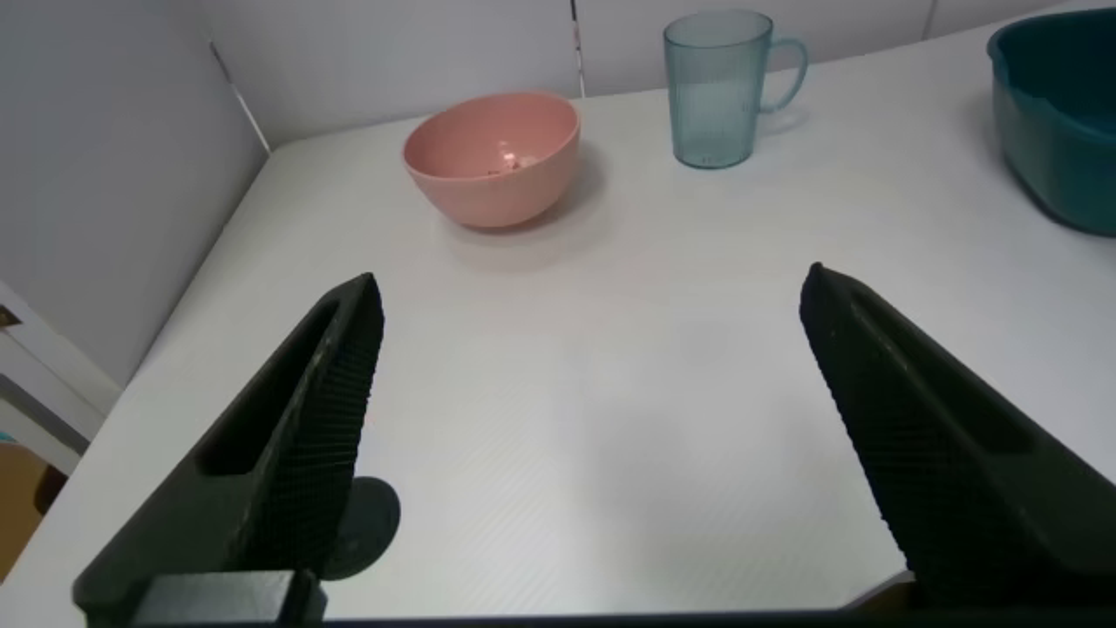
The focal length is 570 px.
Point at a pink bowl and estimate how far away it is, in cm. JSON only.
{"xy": [490, 156], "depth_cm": 52.5}
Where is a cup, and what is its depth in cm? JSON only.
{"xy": [734, 51], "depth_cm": 41.6}
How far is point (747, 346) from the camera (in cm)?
34.3
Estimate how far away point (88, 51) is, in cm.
44.2
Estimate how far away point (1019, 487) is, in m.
0.069
